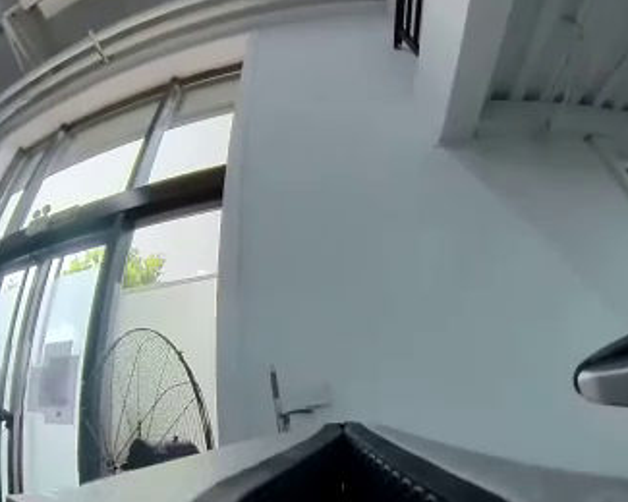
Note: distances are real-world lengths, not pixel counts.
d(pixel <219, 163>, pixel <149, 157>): 3 feet
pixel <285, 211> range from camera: 5 feet
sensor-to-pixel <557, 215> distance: 4 feet
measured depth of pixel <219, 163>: 8 feet
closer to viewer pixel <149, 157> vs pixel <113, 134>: pixel <149, 157>
